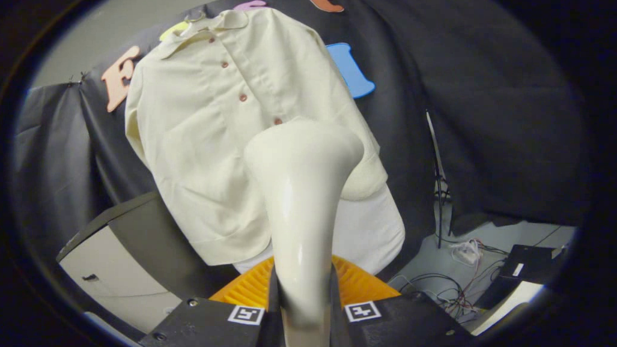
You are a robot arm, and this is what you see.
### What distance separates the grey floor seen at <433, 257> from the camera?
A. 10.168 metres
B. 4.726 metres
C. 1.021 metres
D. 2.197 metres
C. 1.021 metres

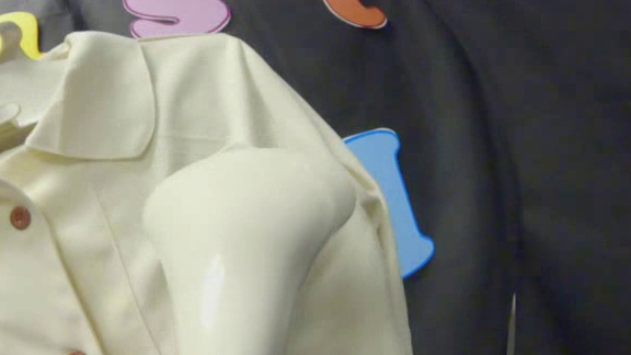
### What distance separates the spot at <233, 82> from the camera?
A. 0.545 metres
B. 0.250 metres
B. 0.250 metres

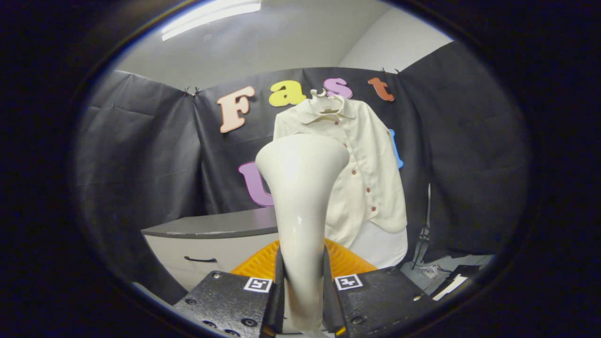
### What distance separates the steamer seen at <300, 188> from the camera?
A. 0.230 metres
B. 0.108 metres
B. 0.108 metres

